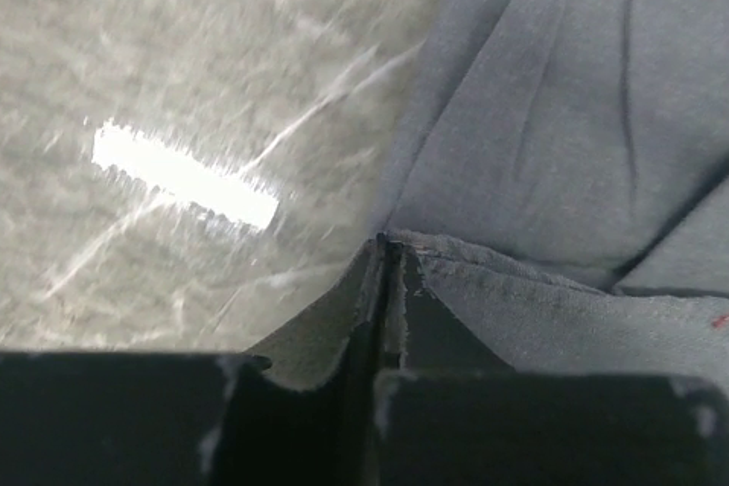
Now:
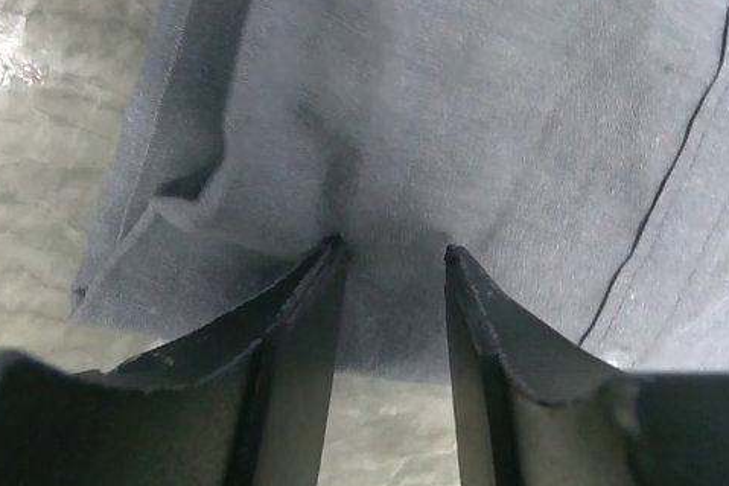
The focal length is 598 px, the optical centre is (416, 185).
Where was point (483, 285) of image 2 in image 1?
on the gripper
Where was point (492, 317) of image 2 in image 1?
on the gripper
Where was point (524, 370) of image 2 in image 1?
on the gripper
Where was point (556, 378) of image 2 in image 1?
on the gripper
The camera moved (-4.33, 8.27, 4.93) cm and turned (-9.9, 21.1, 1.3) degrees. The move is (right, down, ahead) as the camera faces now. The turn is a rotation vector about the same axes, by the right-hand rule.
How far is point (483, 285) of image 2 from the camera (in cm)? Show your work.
In image 1: it moves with the camera, so can't triangulate
Depth ~ 11.3 cm
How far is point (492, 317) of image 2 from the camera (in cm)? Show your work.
In image 1: it moves with the camera, so can't triangulate
Depth ~ 9.7 cm
